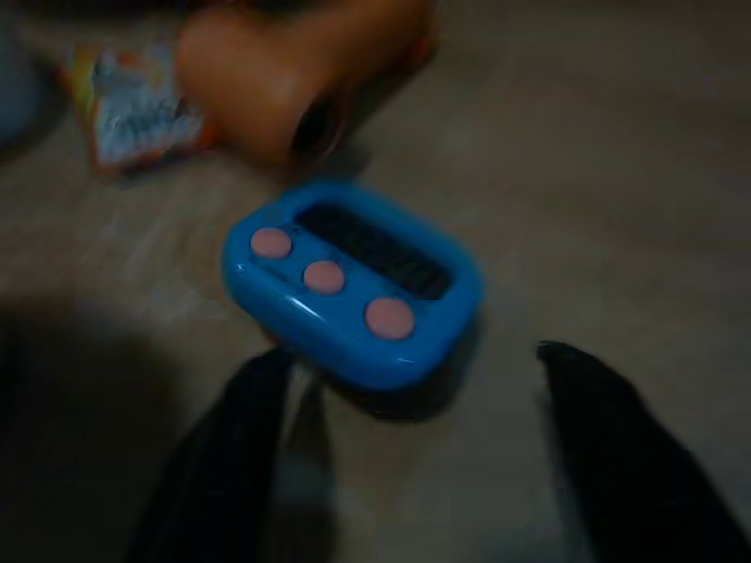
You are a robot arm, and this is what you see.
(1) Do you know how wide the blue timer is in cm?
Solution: 6.4
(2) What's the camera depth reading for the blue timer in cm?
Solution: 11.8
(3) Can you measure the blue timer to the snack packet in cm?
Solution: 11.8
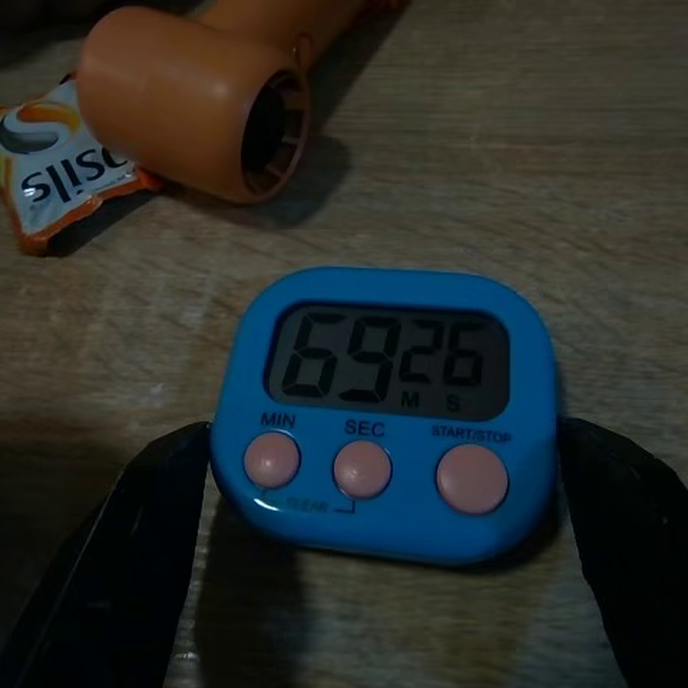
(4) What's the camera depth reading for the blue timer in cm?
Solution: 11.0
